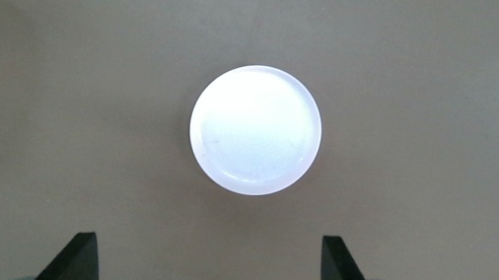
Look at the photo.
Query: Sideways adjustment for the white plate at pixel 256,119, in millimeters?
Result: right 41 mm
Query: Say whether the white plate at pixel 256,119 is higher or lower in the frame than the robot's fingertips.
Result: higher
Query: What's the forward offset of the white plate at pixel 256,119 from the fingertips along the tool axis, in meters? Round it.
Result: 0.39 m
